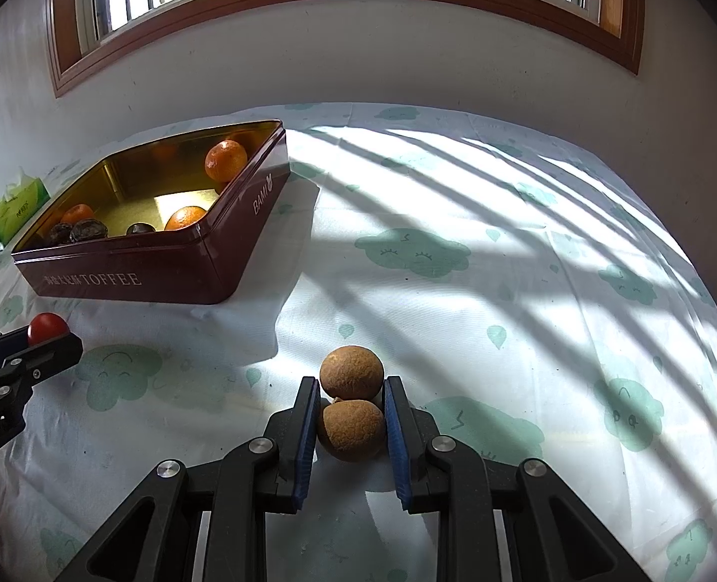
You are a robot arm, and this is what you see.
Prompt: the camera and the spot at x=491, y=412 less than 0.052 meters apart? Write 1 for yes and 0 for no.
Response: 0

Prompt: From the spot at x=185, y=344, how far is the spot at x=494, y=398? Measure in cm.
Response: 15.4 centimeters

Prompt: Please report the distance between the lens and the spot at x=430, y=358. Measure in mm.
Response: 139 millimeters

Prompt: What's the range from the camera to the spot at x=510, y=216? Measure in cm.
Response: 22.6 centimeters

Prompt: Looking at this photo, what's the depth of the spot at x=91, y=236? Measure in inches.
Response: 7.1 inches

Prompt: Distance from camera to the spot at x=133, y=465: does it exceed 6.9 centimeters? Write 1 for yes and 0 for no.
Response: 1

